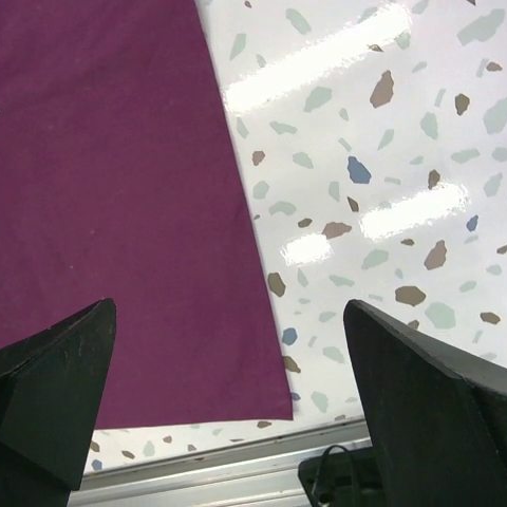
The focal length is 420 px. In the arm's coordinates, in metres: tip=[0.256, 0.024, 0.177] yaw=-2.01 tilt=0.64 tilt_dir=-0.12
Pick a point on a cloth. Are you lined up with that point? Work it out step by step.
Cloth: pixel (63, 179)
Where the gripper would land if lowered vertically: (283, 223)
Offset right in the image ≈ -0.176 m
Offset up in the image ≈ 0.029 m
Image right, in the arm's axes = (cos(yaw), sin(yaw)) = (cos(-2.01), sin(-2.01)) = (-0.425, -0.905)
Image up, in the arm's axes = (-sin(yaw), cos(yaw)) = (0.905, -0.425)
Move = offset right * image right + offset up * image up = -0.176 * (-0.425, -0.905) + 0.029 * (0.905, -0.425) = (0.101, 0.147) m
New position = tip + move = (0.256, 0.024) + (0.101, 0.147) = (0.357, 0.171) m
Distance to move = sqrt(0.101^2 + 0.147^2) = 0.178 m
Lined up (within 0.02 m)? 0.178 >= 0.02, so no
